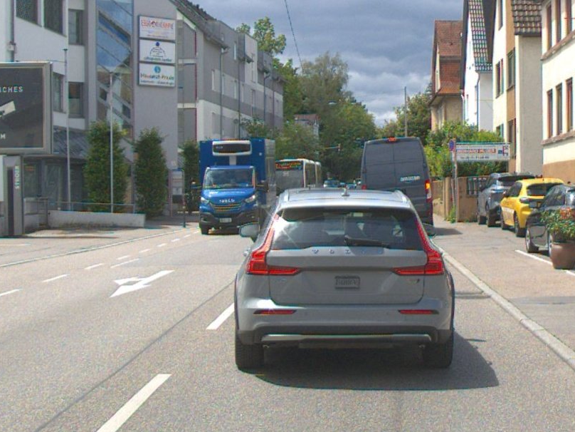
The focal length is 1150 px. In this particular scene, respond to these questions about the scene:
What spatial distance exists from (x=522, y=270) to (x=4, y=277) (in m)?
9.53

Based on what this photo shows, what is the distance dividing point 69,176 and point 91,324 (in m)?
39.3

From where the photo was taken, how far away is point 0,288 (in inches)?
755

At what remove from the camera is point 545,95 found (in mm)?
39908

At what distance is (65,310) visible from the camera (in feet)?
49.0

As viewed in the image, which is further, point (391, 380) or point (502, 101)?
point (502, 101)

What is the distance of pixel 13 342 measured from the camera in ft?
38.6

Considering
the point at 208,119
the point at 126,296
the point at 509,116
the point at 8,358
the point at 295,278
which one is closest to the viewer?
the point at 295,278

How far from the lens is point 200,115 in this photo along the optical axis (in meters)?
78.8

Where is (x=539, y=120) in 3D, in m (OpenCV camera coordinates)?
(10.24, -3.71, 46.05)

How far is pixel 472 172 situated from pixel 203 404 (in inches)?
1597

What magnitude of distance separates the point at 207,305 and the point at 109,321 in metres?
1.93

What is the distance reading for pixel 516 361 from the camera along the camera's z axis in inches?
397

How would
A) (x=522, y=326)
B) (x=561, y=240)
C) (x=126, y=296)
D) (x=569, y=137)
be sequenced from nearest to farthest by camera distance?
(x=522, y=326) → (x=126, y=296) → (x=561, y=240) → (x=569, y=137)

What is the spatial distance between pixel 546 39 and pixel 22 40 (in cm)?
2062

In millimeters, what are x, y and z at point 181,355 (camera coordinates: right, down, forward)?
(-959, 1206, 10626)

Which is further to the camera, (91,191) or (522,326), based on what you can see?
(91,191)

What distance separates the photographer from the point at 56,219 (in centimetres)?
4439

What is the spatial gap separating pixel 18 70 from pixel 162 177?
597 inches

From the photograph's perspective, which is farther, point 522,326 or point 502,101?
point 502,101

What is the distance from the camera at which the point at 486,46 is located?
6252 cm

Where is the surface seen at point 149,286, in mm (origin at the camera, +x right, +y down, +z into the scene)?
(-2123, 1042, 18111)

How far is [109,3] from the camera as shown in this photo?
5497cm
